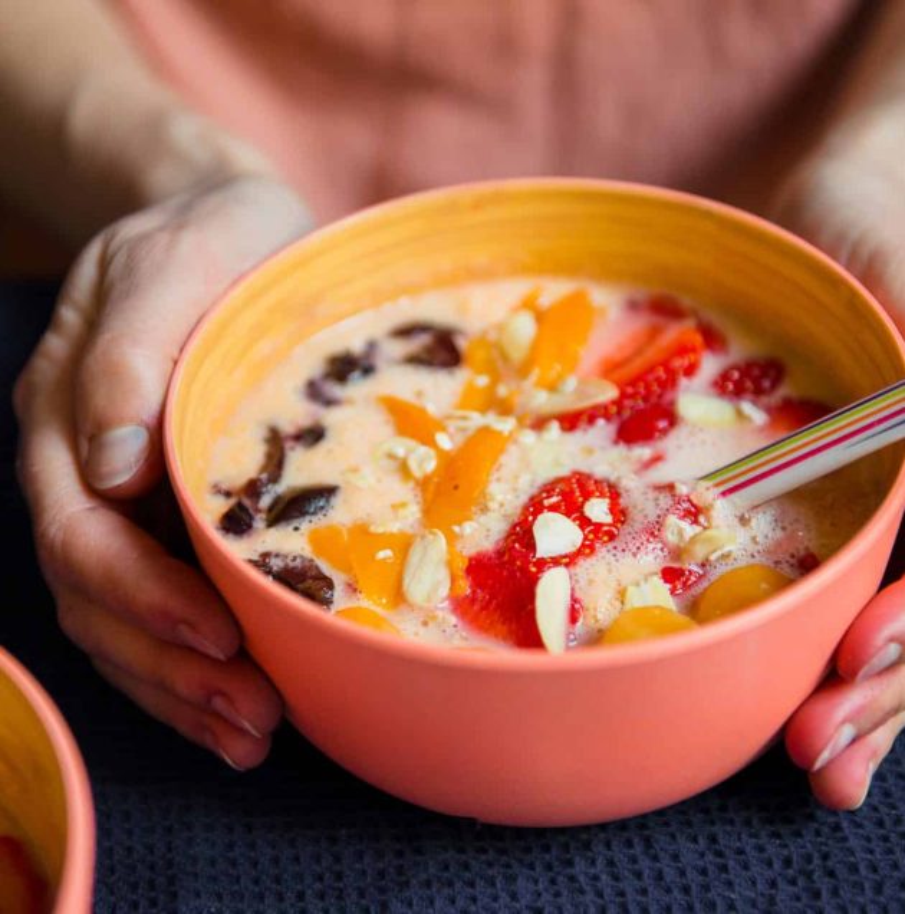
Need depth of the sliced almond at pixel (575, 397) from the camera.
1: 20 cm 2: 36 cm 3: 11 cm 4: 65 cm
2
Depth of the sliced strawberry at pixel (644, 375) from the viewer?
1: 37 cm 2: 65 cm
1
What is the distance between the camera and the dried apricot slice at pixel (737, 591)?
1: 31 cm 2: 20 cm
1
